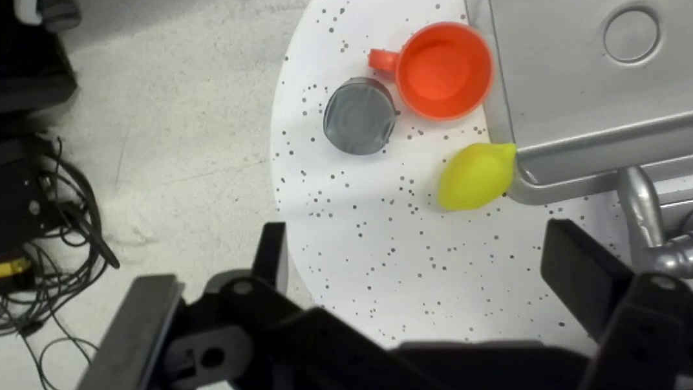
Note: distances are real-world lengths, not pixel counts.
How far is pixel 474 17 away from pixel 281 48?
2.044 feet

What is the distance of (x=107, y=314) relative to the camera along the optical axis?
3.629 feet

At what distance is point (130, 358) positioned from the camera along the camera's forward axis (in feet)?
0.291

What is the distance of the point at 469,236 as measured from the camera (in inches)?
13.87

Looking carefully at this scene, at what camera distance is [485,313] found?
1.208 feet

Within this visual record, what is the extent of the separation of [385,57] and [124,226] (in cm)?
90.3

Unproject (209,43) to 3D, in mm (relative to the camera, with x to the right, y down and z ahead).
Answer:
(-259, -287, 888)

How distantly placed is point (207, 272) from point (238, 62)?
1.504 ft

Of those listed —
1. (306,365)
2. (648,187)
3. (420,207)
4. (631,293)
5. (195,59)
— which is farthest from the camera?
(195,59)

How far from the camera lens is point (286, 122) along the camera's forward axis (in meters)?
0.344

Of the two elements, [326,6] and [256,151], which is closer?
[326,6]

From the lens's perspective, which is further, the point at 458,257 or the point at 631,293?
the point at 458,257

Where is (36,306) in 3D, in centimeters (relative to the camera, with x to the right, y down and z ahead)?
(-72.5, 26.2, 110.3)

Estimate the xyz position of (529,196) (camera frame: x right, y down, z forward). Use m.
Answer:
(0.129, 0.001, 0.337)

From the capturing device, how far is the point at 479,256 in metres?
0.356

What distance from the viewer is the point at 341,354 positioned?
0.280 feet

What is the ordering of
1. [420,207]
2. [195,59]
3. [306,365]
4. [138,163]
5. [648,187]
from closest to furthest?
[306,365] → [648,187] → [420,207] → [195,59] → [138,163]

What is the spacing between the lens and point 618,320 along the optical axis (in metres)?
0.097

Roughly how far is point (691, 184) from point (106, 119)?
3.196 ft

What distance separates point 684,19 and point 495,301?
253 mm

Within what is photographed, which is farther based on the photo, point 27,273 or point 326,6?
point 27,273

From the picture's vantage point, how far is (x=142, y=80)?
926mm

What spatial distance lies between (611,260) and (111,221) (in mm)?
1078
